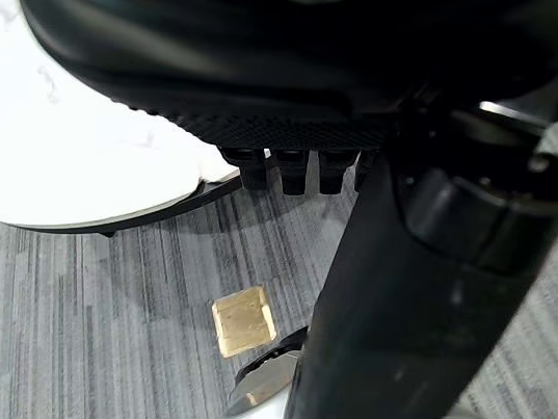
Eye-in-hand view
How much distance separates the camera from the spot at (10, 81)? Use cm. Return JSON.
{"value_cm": 47.0}
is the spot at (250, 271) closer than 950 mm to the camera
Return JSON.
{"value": true}
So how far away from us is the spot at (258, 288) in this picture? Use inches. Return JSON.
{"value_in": 27.4}
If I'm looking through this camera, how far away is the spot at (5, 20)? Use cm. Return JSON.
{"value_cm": 53.5}
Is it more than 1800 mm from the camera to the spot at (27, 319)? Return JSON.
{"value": false}
